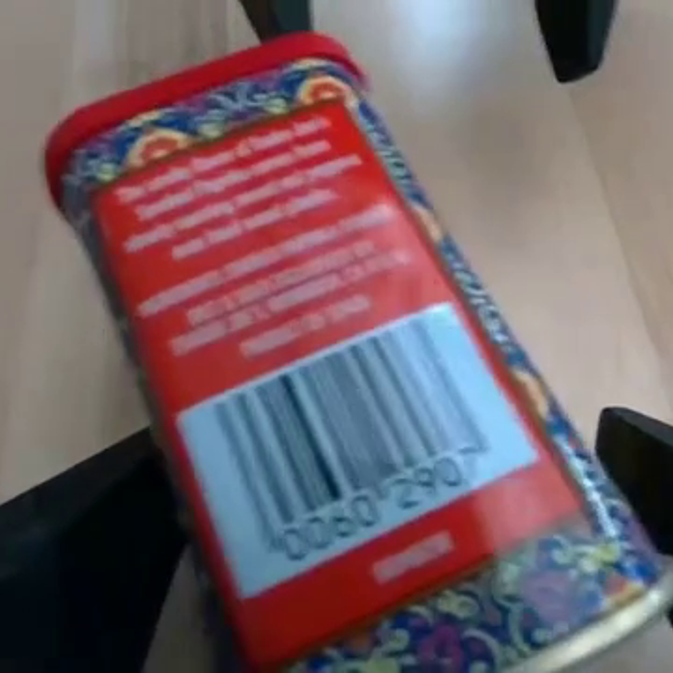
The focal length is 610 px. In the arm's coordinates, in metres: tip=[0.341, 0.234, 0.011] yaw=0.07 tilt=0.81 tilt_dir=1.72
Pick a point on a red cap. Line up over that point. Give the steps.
Red cap: at (303, 45)
Going straight down, the gripper lands at: (403, 468)
Gap right in the picture ≈ -0.013 m
Gap up in the picture ≈ 0.045 m
Picture right, in the arm's axes = (cos(yaw), sin(yaw)) = (cos(0.07), sin(0.07)) = (0.998, 0.070)
Picture up, in the arm's axes = (-sin(yaw), cos(yaw)) = (-0.070, 0.998)
Move = gap right × picture right + gap up × picture up = -0.013 × (0.998, 0.070) + 0.045 × (-0.070, 0.998) = (-0.016, 0.044) m
New position = tip + move = (0.341, 0.234) + (-0.016, 0.044) = (0.325, 0.278) m
Length of the move = √((-0.016)² + 0.044²) = 0.047 m
Lined up already (within 0.02 m)? 0.047 ≥ 0.02, so no
